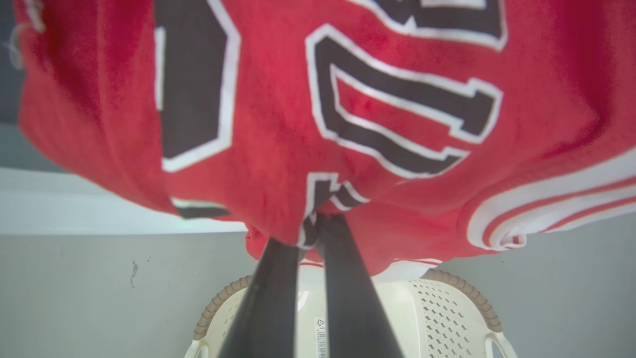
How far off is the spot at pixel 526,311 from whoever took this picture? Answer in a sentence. I'd say 36.6 centimetres.
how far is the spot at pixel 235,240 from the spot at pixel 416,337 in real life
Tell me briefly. Roughly 30.9 centimetres.
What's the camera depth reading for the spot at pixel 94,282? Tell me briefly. Roughly 38.9 centimetres from the viewpoint.
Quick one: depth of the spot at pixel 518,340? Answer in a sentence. I'd say 35.5 centimetres.
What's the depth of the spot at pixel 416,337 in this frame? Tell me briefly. About 34.7 centimetres from the camera.
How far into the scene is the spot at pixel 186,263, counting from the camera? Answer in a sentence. The camera is 39.3 centimetres from the spot at pixel 186,263.
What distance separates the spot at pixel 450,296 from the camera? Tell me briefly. 26.2 centimetres from the camera.
